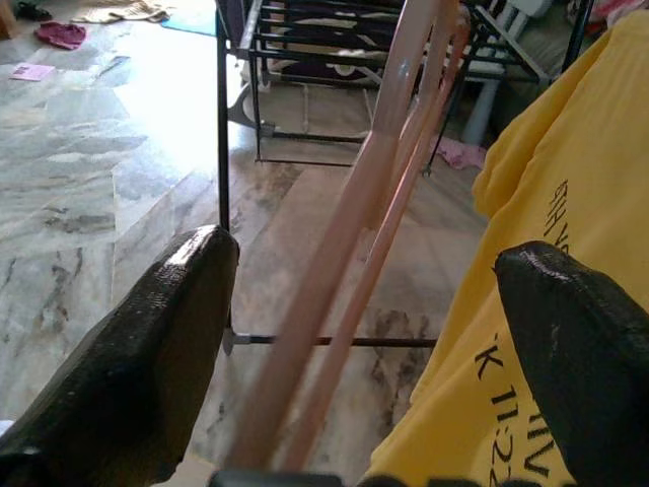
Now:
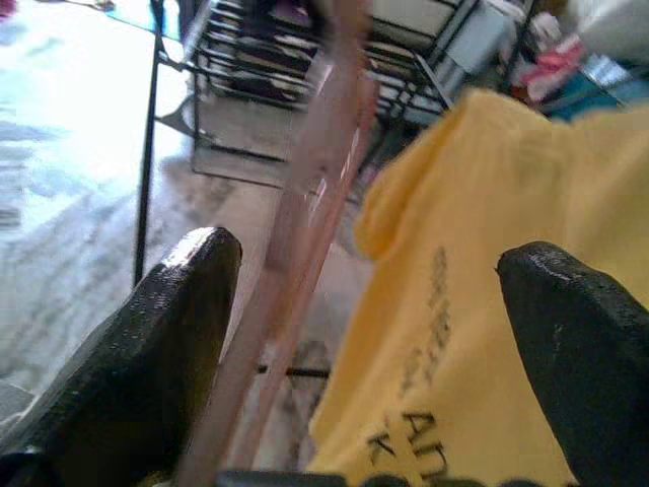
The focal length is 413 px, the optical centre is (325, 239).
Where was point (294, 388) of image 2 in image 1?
[381, 358]
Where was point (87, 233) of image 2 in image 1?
[173, 228]
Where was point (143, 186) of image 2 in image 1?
[221, 178]
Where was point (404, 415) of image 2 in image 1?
hidden
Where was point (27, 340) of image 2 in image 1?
hidden
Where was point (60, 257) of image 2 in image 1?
[153, 252]
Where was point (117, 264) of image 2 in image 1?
hidden
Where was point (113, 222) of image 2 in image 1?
[193, 216]
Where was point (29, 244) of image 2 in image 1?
[126, 243]
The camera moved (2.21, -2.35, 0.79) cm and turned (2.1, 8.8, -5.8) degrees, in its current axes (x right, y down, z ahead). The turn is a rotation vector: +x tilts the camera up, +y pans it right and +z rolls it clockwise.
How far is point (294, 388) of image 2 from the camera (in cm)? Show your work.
Same point in image 1: (381, 358)
Lens distortion: small
With the camera's turn undone = (381, 358) rotated by (-2.1, -8.8, 5.8) degrees = (304, 376)
Parallax in y = 376 - 388 = -12 px
Pixels from centre = 376 - 239 = 137 px
Depth = (focal length × move down - pixels from centre × move ahead) / parallax = (413 × (-2.35) - 137 × 0.79) / (-12) = (-970.55 - 108.23) / (-12) = -1078.78 / (-12) = 89.9 cm
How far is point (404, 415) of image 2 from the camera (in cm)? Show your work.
Same point in image 1: hidden, so can't triangulate
Estimated depth ≈ 26.7 cm
